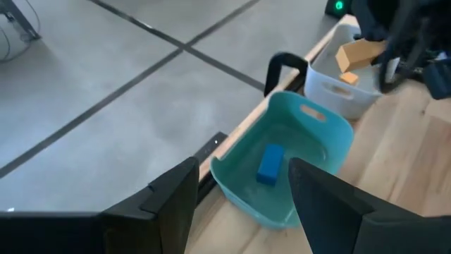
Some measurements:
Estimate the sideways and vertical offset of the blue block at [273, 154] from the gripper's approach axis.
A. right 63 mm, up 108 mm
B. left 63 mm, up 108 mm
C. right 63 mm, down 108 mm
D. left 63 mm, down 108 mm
C. right 63 mm, down 108 mm
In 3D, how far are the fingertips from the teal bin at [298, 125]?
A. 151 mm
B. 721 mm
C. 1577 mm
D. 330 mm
D. 330 mm
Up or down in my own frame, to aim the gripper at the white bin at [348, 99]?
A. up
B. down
B. down
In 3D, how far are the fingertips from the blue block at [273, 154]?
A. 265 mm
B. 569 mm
A. 265 mm
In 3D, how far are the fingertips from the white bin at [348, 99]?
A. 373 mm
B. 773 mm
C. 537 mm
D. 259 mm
A. 373 mm
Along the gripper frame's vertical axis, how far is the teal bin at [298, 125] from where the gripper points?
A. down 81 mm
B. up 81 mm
A. down 81 mm
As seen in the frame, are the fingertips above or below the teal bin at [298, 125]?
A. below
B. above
A. below
